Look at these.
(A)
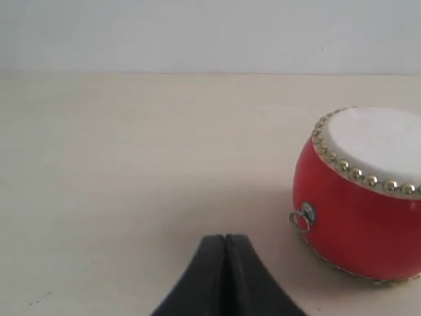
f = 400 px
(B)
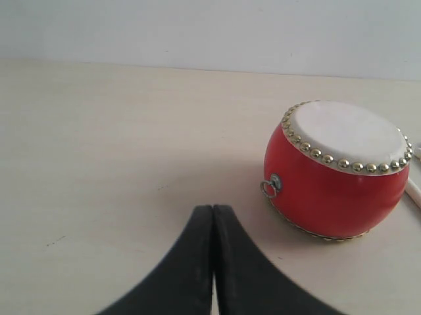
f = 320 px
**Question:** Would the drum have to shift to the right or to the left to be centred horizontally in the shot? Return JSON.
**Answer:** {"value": "left"}

